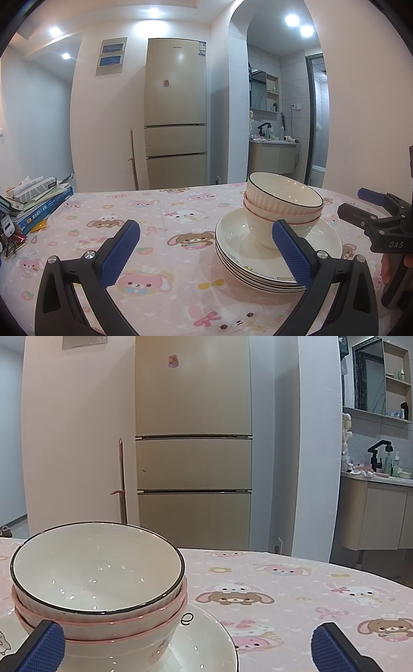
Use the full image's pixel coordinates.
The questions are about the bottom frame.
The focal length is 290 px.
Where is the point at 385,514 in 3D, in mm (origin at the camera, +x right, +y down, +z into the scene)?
(1028, 34, 1459)

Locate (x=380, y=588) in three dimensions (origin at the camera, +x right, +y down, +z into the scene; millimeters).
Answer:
(276, 122, 388)

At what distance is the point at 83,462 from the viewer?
5.782 ft

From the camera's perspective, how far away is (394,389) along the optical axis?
1.730 metres

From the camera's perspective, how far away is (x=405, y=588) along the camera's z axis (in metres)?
0.382

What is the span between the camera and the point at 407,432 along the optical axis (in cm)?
180.3

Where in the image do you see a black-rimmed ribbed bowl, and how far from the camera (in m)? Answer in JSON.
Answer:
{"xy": [97, 575], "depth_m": 0.203}

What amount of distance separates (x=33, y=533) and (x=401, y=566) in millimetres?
2866

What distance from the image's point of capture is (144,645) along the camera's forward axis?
0.480ft

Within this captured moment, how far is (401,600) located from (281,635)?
216mm

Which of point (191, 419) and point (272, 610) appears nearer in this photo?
point (272, 610)

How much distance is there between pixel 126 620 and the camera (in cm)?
13.7

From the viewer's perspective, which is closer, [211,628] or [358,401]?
[211,628]

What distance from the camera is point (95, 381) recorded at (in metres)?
1.676

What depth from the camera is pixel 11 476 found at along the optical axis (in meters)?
3.148

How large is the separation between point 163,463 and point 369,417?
150.0 cm

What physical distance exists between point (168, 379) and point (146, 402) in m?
0.147

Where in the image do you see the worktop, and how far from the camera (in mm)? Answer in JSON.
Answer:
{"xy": [402, 649], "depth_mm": 239}

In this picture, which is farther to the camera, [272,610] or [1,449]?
[1,449]
